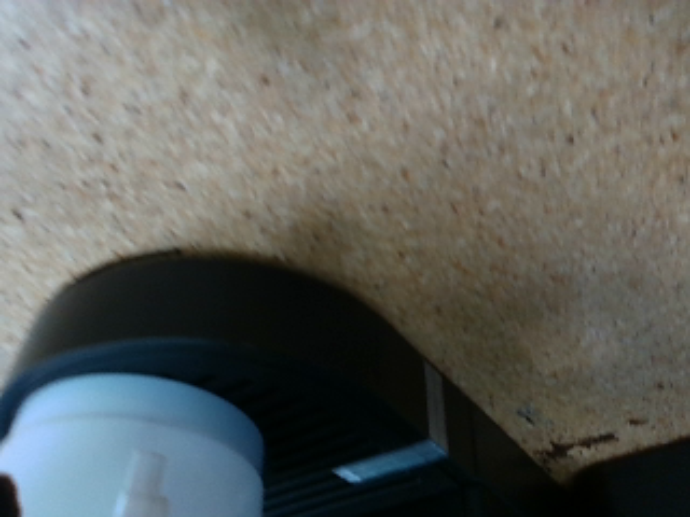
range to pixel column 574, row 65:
13.3 cm
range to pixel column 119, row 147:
14.9 cm
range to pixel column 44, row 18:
12.8 cm
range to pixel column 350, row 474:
19.2 cm
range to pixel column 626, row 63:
13.3 cm
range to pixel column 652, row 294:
18.0 cm
